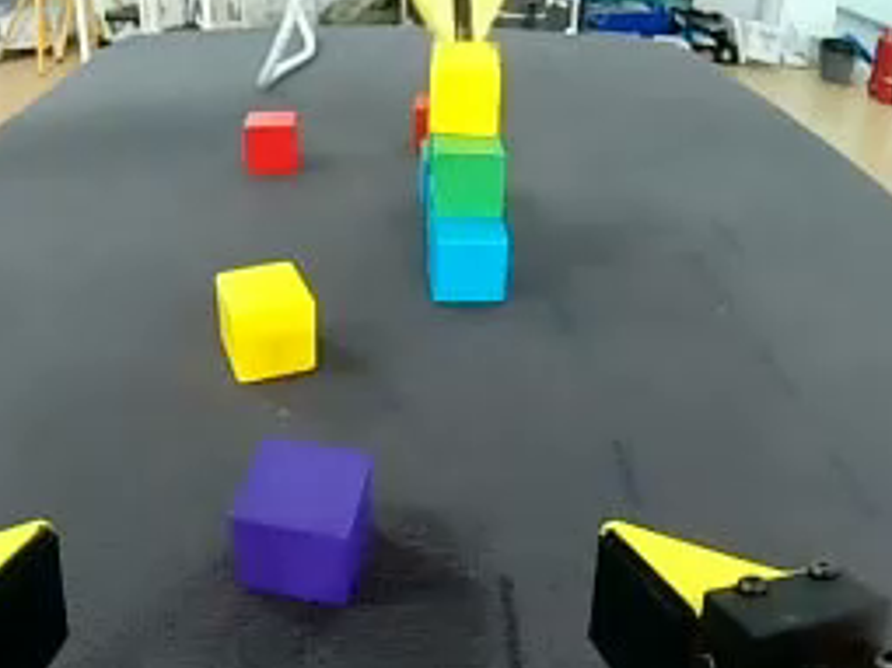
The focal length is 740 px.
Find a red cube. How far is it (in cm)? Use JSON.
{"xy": [274, 134], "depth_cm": 42.7}
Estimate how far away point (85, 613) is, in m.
0.173
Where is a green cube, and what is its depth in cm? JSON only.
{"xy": [459, 162], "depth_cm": 30.1}
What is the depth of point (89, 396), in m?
0.254
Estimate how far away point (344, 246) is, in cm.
35.5
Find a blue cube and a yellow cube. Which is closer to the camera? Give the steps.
Blue cube: at (466, 250), depth ≈ 29.9 cm
Yellow cube: at (267, 309), depth ≈ 25.4 cm
Comparison: 25.4 < 29.9
Closer: yellow cube
